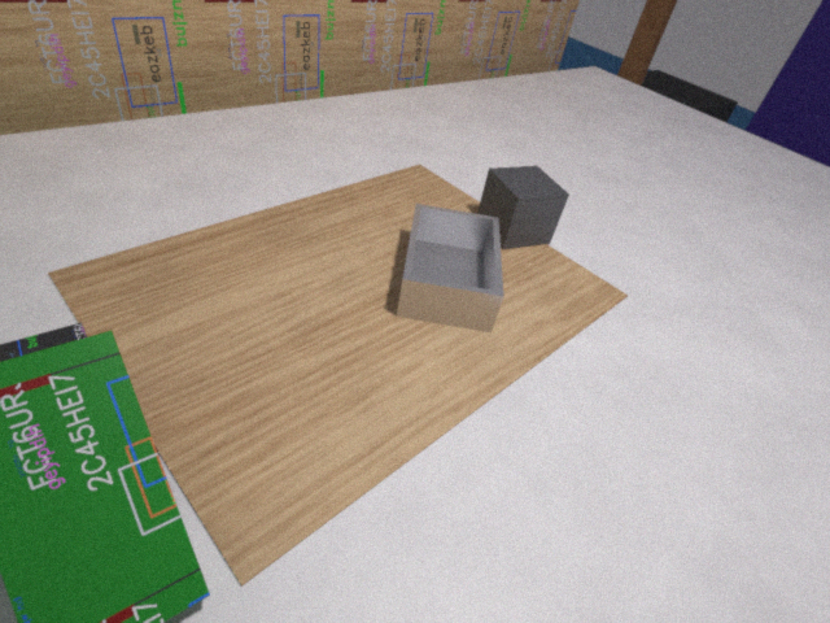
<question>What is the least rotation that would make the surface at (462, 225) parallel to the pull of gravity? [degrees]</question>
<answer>0</answer>
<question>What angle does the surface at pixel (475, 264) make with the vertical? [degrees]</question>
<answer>90</answer>
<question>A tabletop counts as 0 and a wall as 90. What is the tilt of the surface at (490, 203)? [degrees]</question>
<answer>90</answer>
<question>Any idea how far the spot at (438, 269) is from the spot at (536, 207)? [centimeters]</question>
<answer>11</answer>
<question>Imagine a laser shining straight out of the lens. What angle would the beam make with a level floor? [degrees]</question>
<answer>42</answer>
